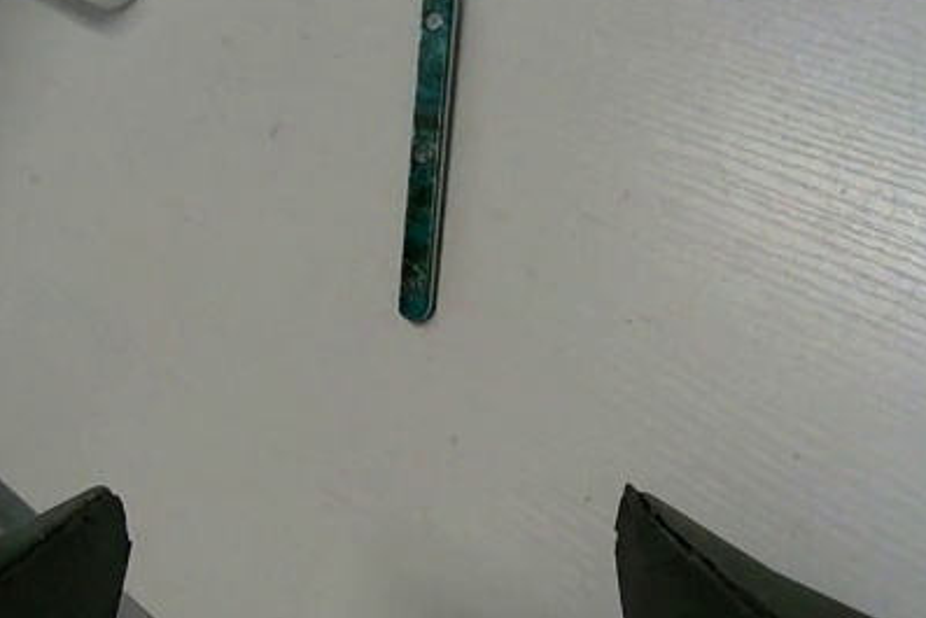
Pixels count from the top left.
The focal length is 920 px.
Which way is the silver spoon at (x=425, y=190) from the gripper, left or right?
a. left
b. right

b

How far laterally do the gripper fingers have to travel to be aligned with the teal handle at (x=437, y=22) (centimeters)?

1.5 cm right.

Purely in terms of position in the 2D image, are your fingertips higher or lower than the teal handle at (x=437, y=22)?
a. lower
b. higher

a

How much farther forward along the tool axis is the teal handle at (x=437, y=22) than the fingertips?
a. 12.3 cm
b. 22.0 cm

b

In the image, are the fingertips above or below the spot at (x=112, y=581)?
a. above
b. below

a

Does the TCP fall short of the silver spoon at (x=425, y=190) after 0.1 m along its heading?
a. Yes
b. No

a

